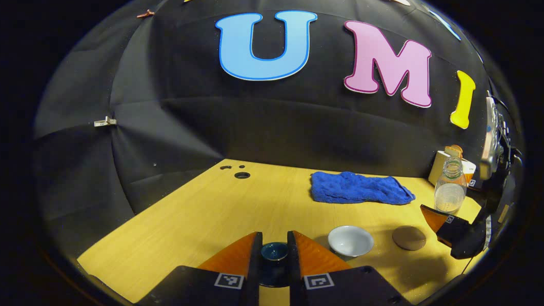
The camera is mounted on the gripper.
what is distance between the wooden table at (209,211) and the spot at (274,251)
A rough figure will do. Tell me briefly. Straight line: 29 cm.
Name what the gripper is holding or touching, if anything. A small, dark teal round object
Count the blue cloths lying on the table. One blue cloth
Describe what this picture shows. A wide-angle view shows a gripper over a light wooden table with a blue cloth, a white bowl, a round brown disc and a clear glass bottle, in front of a black backdrop with colourful letters.
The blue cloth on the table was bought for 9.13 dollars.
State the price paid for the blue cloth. The blue cloth cost 9.13 dollars.
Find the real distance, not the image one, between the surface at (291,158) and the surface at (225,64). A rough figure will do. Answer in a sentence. That's roughly 45 cm.
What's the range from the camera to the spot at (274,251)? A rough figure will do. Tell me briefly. Roughly 10 cm from the viewpoint.
